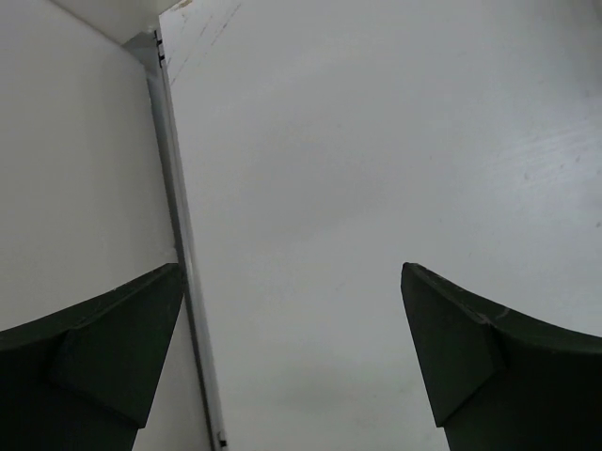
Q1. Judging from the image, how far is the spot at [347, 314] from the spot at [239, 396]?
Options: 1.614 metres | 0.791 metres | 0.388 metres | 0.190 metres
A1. 0.190 metres

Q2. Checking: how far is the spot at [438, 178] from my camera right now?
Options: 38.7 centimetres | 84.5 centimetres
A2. 38.7 centimetres

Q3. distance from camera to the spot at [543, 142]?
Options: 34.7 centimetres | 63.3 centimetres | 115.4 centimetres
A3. 34.7 centimetres

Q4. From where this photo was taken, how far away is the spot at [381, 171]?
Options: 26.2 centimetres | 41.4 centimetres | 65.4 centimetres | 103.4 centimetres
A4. 41.4 centimetres

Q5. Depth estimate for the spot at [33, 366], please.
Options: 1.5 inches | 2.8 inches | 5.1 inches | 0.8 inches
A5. 2.8 inches

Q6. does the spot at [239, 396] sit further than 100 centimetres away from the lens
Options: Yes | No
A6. No

